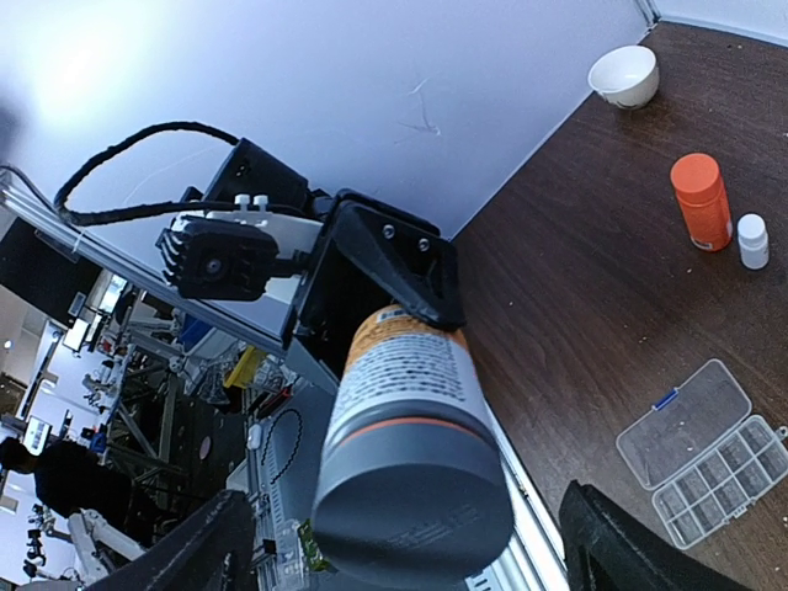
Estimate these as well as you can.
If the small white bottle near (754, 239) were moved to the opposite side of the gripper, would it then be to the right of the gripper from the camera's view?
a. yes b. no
b

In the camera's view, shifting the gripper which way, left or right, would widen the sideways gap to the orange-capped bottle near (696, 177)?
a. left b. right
a

